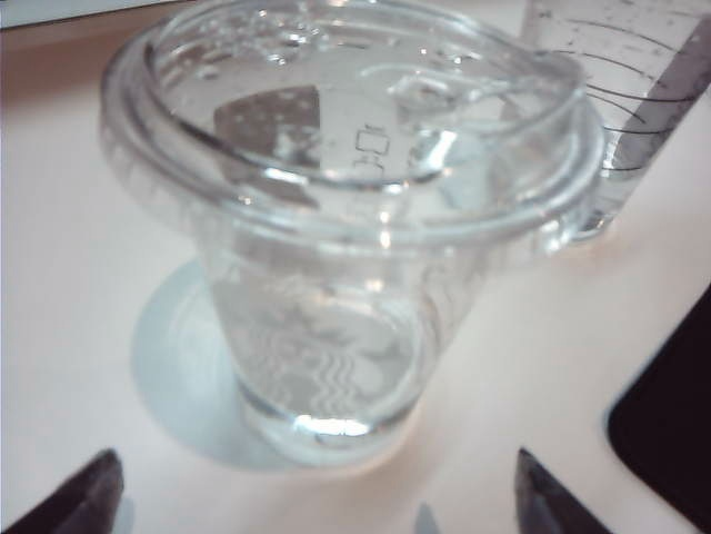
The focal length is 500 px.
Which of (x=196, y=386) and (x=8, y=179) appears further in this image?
(x=8, y=179)

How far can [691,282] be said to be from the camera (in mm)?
240

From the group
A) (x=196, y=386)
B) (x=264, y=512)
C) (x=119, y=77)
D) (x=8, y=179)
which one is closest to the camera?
(x=264, y=512)

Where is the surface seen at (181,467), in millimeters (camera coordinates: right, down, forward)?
(-54, 59, 150)

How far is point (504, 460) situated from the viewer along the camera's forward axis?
0.165 meters

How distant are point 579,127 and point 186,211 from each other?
176 mm

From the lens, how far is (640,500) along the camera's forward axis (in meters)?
0.160

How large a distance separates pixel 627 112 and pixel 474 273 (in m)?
0.088

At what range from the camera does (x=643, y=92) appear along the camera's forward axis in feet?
0.638

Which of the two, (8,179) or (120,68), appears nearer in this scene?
(8,179)

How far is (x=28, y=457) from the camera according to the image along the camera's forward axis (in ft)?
0.482

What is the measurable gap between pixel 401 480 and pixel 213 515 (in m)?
0.055

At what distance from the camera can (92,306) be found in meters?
0.188

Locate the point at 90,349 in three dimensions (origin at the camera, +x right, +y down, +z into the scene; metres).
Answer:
(-0.095, 0.028, 0.175)

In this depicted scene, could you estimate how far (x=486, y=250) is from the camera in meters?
0.239

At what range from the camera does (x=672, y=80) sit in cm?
19.1

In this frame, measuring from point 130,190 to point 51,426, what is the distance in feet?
0.393

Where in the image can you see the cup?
[333,278]
